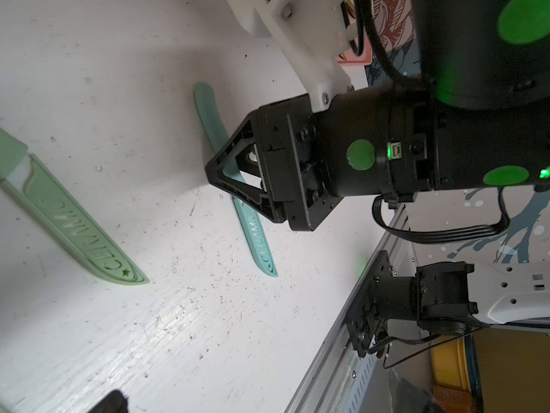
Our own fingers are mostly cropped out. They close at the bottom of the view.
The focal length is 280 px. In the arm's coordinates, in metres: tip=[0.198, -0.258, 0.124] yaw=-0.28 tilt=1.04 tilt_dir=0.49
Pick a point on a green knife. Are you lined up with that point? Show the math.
Green knife: pixel (78, 238)
Spot straight below the gripper: (115, 354)
Gap right in the picture ≈ -0.027 m
Gap up in the picture ≈ 0.061 m
Picture right, in the arm's axes = (cos(yaw), sin(yaw)) = (cos(-0.28), sin(-0.28)) = (0.961, -0.276)
Picture up, in the arm's axes = (-sin(yaw), cos(yaw)) = (0.276, 0.961)
Move = gap right × picture right + gap up × picture up = -0.027 × (0.961, -0.276) + 0.061 × (0.276, 0.961) = (-0.009, 0.066) m
New position = tip + move = (0.198, -0.258) + (-0.009, 0.066) = (0.189, -0.192) m
Distance to move = √((-0.009)² + 0.066²) = 0.067 m
Lined up (within 0.02 m)? 0.067 ≥ 0.02, so no
